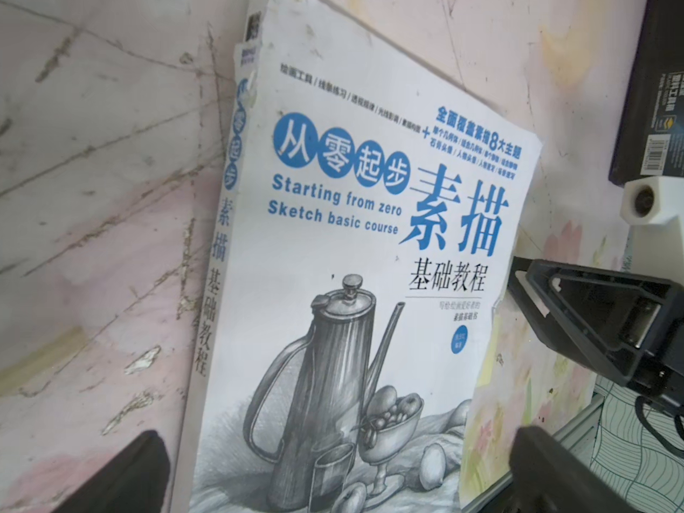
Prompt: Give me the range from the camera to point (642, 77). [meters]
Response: 0.396

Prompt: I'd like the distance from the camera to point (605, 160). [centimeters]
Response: 40.3

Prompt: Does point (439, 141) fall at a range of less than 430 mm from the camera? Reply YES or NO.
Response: YES.

